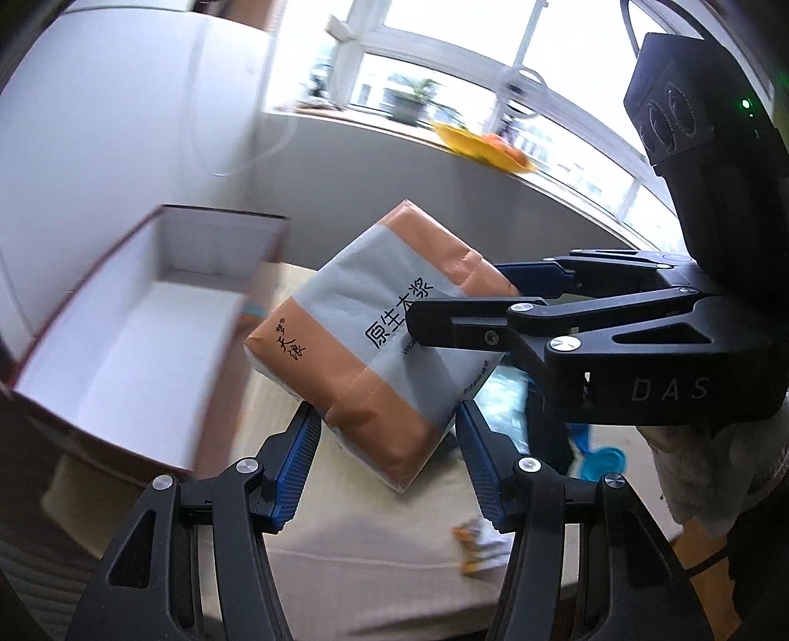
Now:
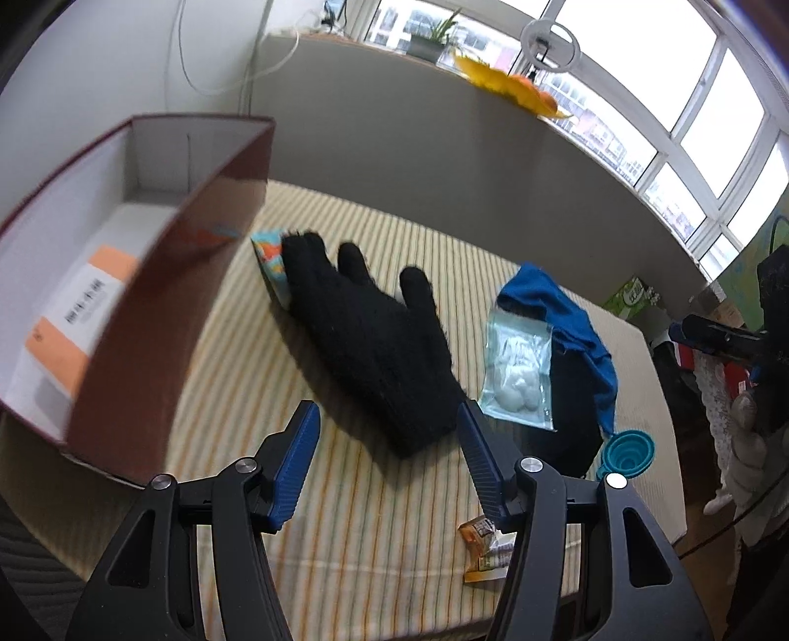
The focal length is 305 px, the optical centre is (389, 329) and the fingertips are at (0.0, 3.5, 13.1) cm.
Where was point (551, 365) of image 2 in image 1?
[526, 404]
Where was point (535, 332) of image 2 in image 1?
[512, 377]
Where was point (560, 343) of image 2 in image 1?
[534, 384]
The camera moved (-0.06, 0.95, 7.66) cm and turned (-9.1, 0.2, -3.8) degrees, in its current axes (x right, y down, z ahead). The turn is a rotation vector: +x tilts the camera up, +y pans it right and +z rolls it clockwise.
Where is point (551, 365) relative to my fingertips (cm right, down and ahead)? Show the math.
In image 1: (526, 404)
Lens distortion: too large to triangulate
Estimated depth ~ 26.2 cm
Right of the camera ~ 15.6 cm
Down from the camera ~ 3.5 cm
From the fingertips = (right, down, depth) - fingertips = (15.6, 3.5, 26.2) - (0.0, 3.5, 13.1) = (15.6, 0.0, 13.1) cm
If I closed now, would that point be between the fingertips? no
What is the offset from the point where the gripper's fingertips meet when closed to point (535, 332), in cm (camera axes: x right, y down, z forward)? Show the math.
In image 1: (512, 377)
Lens distortion: too large to triangulate
Estimated depth ~ 28.3 cm
Right of the camera ~ 14.8 cm
Down from the camera ~ 0.3 cm
From the fingertips = (right, down, depth) - fingertips = (14.8, 0.3, 28.3) - (0.0, 3.5, 13.1) = (14.8, -3.2, 15.2) cm
If I closed now, would that point be between the fingertips? no
